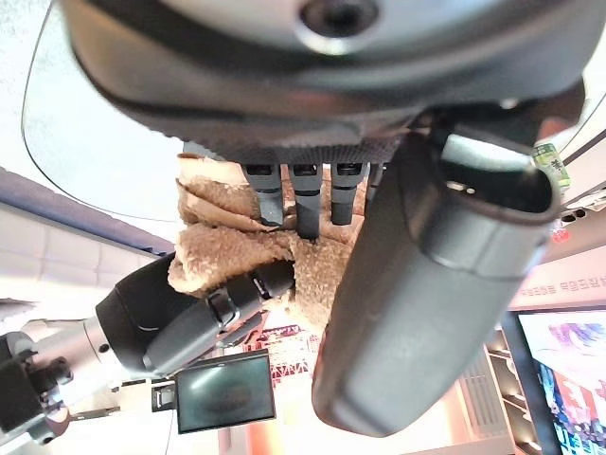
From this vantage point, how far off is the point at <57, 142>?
approx. 38.5cm
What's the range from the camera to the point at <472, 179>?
approx. 5.3cm
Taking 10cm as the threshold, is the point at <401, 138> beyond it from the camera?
no
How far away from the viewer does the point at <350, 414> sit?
approx. 8.9cm
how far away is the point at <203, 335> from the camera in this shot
approx. 18.6cm
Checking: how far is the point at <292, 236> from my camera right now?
approx. 19.7cm
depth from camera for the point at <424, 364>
approx. 7.1cm
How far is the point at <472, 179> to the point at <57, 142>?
approx. 51.9cm
